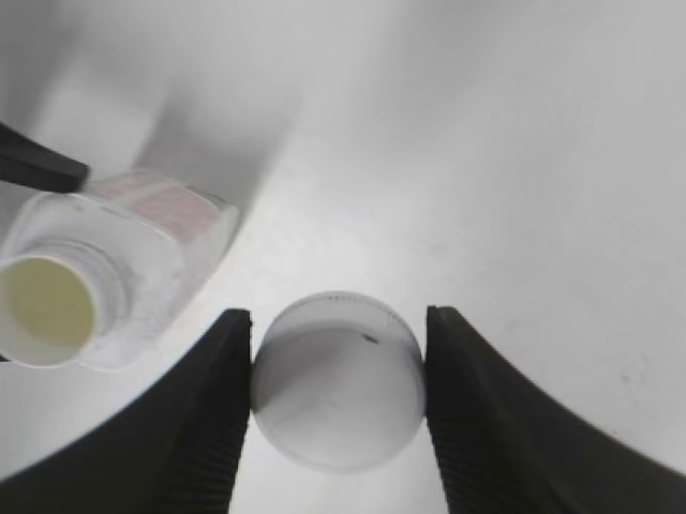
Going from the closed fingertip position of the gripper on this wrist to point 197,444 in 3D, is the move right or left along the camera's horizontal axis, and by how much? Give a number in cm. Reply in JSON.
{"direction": "left", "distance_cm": 2.0}

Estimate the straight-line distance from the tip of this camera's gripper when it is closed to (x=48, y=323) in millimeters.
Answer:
91

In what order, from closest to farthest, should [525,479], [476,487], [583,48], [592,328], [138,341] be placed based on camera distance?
[525,479] → [476,487] → [138,341] → [583,48] → [592,328]

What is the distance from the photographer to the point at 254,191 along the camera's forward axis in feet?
0.855

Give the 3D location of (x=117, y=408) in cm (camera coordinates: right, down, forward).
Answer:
(-12.6, 9.5, 29.4)

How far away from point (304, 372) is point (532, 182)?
18.1 centimetres

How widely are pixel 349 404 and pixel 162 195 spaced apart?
14.1cm

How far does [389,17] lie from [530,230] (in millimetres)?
121

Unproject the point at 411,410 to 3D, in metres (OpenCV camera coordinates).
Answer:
(0.014, 0.037, 0.111)

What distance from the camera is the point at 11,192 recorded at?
26.8cm

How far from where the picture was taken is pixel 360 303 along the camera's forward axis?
11.4cm

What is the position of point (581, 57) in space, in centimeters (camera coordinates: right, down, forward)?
(10.6, -8.1, 23.8)

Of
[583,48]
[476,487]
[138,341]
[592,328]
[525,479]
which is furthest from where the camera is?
[592,328]

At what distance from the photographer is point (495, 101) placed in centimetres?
24.5

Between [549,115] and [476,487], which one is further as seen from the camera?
[549,115]

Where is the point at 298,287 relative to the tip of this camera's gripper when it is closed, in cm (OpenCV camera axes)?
(-2.3, 0.0, 15.0)

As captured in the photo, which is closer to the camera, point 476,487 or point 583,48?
point 476,487

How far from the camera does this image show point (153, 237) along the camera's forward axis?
0.575 ft

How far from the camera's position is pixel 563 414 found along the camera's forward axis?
0.077 m

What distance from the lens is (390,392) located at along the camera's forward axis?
110 mm

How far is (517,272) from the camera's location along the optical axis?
0.263 metres

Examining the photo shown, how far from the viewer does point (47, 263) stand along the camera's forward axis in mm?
149

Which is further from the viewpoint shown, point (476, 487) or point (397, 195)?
point (397, 195)

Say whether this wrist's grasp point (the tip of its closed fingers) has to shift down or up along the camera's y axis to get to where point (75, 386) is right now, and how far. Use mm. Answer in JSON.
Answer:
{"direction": "down", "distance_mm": 56}

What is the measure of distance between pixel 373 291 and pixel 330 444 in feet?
0.520

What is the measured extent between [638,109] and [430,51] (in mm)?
98
